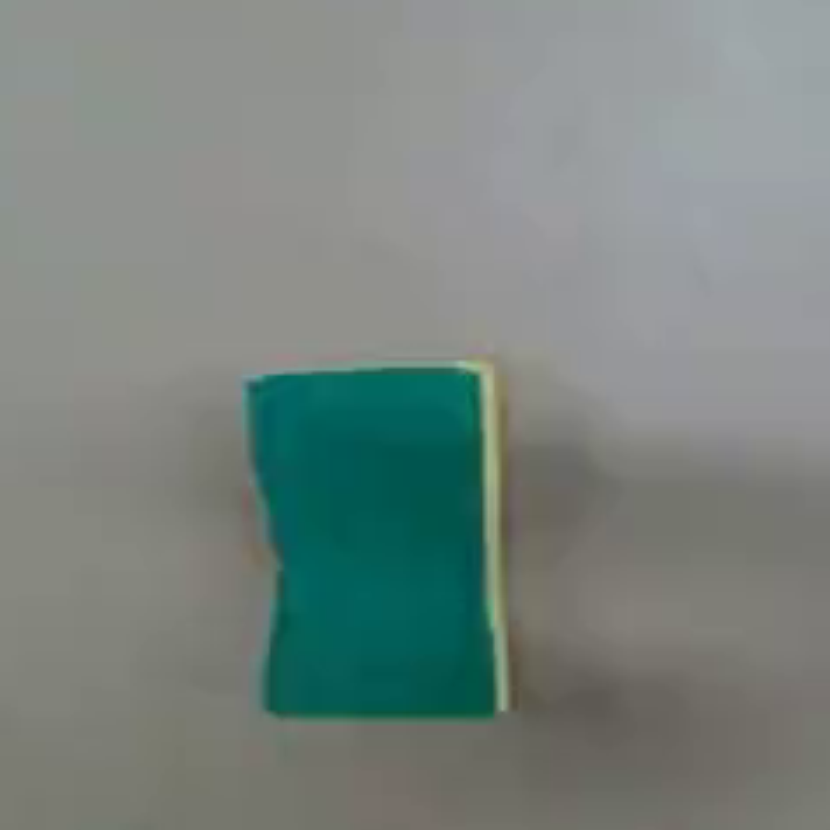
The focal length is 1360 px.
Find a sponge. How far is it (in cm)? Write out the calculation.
Position in the image: (376, 541)
Endpoints: (370, 368), (384, 718)
Apparent size = sqrt((384 - 370)**2 + (718 - 368)**2) = 350 px
Physical size ~ 10.1 cm
Depth = focal length * physical size / apparent size = 1360 * 10.1 / 350 = 39.2 cm
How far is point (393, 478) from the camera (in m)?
0.386
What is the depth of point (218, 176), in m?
0.400
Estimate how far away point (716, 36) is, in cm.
38.1
